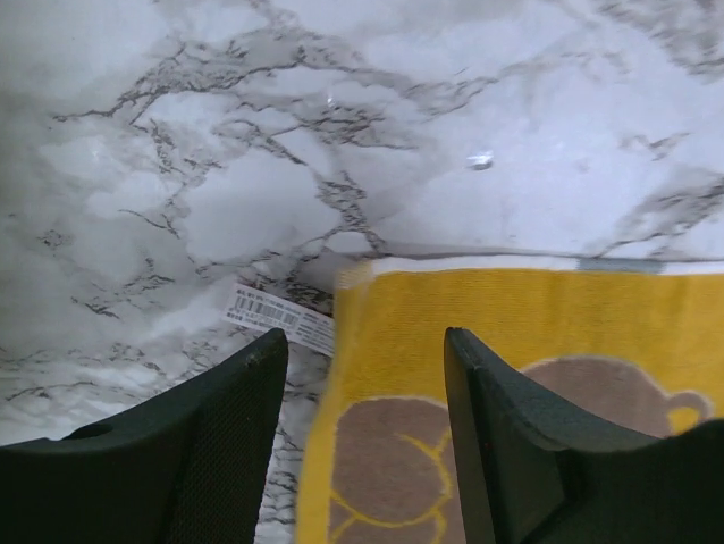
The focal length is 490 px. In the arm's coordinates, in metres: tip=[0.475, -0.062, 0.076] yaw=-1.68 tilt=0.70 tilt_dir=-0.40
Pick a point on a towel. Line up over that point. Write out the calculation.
Towel: pixel (670, 344)
Spot straight below the gripper: (338, 295)
Offset right in the image ≈ 0.166 m
Offset up in the image ≈ -0.036 m
Image right, in the arm's axes = (cos(yaw), sin(yaw)) = (cos(-1.68), sin(-1.68)) = (-0.109, -0.994)
Image up, in the arm's axes = (-sin(yaw), cos(yaw)) = (0.994, -0.109)
Move = offset right * image right + offset up * image up = 0.166 * (-0.109, -0.994) + (-0.036) * (0.994, -0.109) = (-0.054, -0.161) m
Target = tip + move = (0.475, -0.062) + (-0.054, -0.161) = (0.421, -0.223) m
Distance to move = sqrt((-0.054)^2 + (-0.161)^2) = 0.170 m
Lined up before moving (within 0.02 m)? 0.170 >= 0.02, so no
